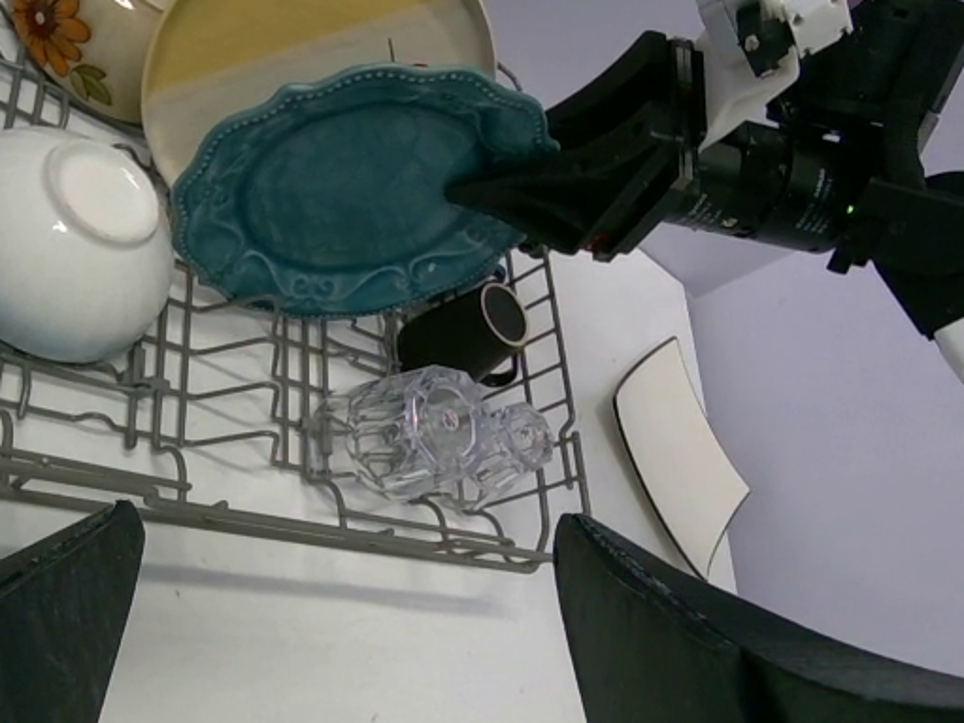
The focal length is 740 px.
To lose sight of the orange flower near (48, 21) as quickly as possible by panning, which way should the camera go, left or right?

right

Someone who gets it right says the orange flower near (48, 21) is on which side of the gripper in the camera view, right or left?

left

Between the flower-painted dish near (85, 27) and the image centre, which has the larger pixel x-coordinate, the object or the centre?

the centre

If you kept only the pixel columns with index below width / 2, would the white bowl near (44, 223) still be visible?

yes

